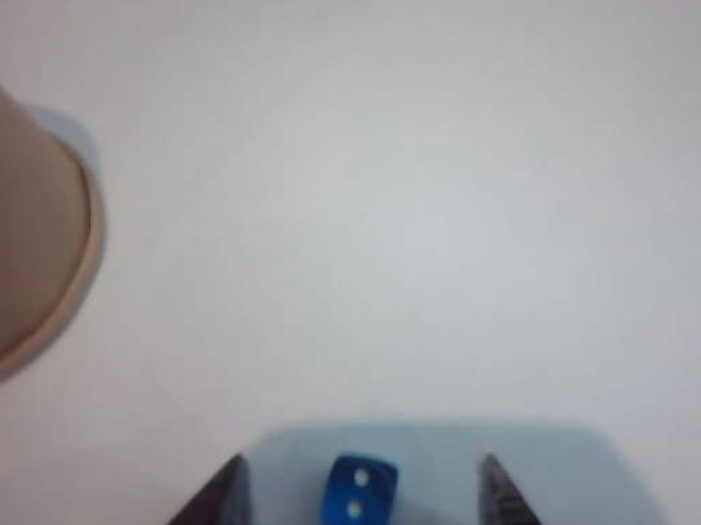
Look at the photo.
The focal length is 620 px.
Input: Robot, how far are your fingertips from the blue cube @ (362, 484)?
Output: About 11mm.
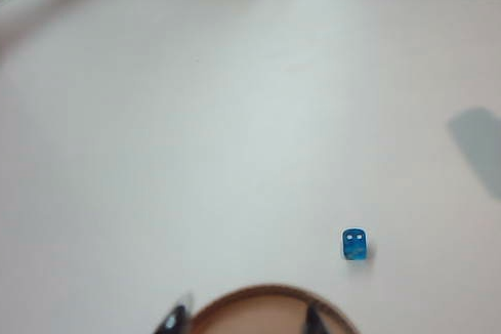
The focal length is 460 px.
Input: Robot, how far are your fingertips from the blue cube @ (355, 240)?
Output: About 147mm.
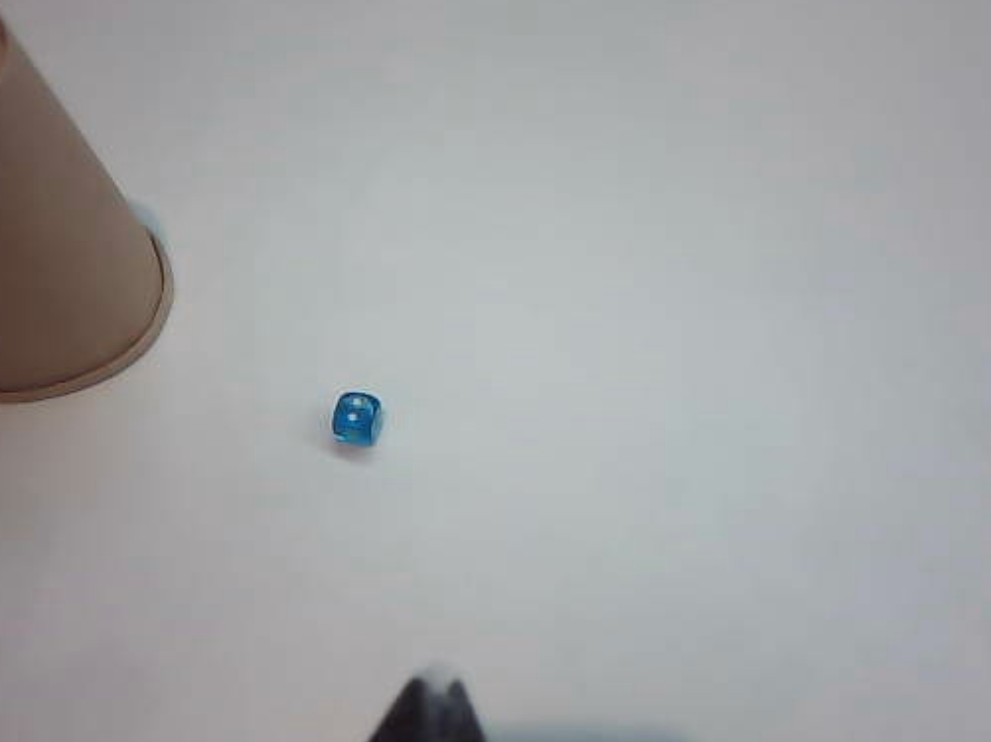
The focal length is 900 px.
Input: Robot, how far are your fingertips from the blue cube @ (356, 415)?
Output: About 160mm.
